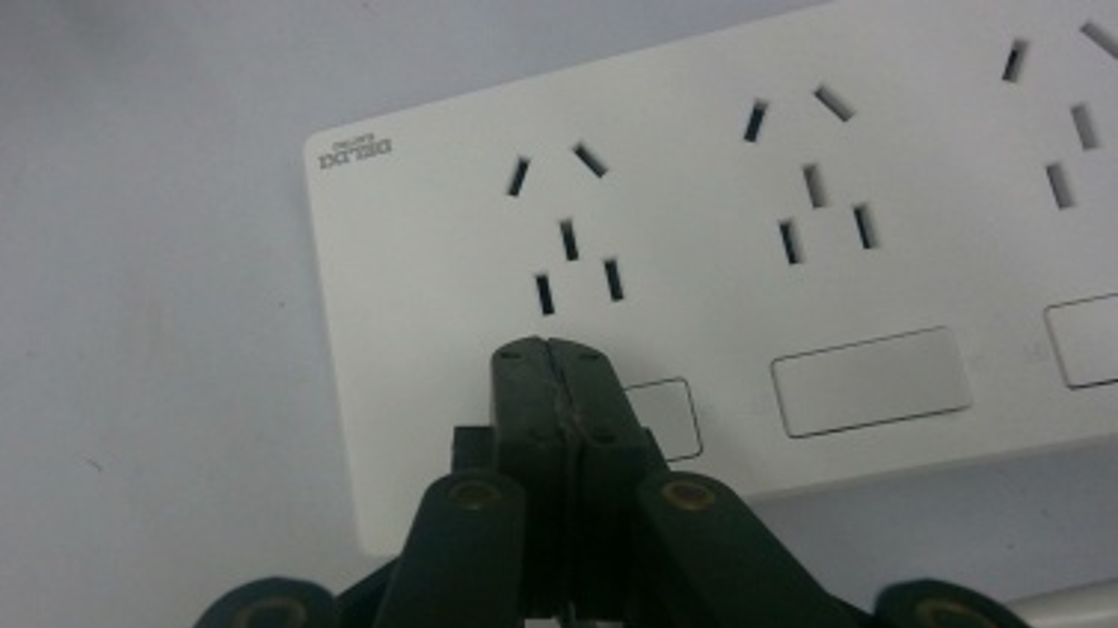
Operator: longest dimension the rectangular switch at (879, 380)
Robot: 0.029 meters
Operator: How far off is the rectangular switch at (879, 380) from whoever took this picture?
Robot: 0.107 meters
Operator: Ignore everything else; how wide is the rectangular switch at (879, 380)?
Robot: 0.014 meters
